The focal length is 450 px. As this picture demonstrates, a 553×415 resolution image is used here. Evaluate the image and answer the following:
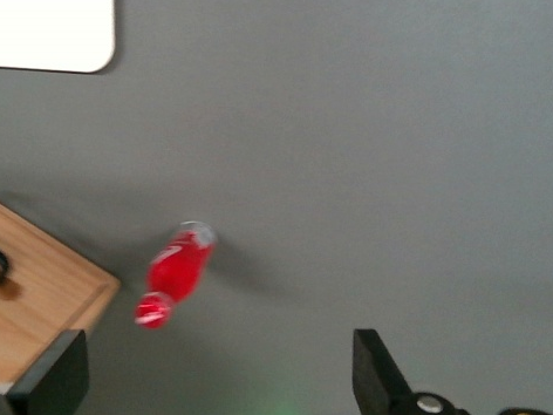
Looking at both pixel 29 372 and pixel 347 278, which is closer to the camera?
pixel 29 372

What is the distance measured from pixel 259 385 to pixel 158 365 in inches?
5.80

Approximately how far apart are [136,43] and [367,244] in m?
0.372

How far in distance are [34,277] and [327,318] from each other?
1.216ft

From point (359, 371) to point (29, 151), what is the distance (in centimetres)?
54.8

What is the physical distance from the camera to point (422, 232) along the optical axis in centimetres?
57.5

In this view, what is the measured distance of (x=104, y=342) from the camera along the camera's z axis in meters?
0.642

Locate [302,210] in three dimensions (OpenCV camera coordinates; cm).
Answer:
(3.2, 0.3, 56.9)

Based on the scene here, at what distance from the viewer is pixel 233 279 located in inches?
23.75

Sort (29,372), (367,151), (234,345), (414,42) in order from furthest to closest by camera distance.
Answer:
(234,345) → (367,151) → (414,42) → (29,372)

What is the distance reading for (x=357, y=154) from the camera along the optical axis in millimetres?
544

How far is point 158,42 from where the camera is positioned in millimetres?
506

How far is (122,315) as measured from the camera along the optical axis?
0.627 meters

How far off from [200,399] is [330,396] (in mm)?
188

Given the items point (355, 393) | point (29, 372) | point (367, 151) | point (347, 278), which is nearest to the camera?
point (29, 372)

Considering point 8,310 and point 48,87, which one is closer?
point 8,310

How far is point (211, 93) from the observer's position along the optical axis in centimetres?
52.4

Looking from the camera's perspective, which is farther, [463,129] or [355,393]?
[463,129]

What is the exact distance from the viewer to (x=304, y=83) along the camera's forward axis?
0.518 m

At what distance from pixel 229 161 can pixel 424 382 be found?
0.407 metres

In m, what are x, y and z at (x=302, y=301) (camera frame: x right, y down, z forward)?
(0.034, 0.124, 0.611)

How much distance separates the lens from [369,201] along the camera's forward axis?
1.846 ft

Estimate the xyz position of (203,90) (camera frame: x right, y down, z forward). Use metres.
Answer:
(-0.087, -0.138, 0.523)
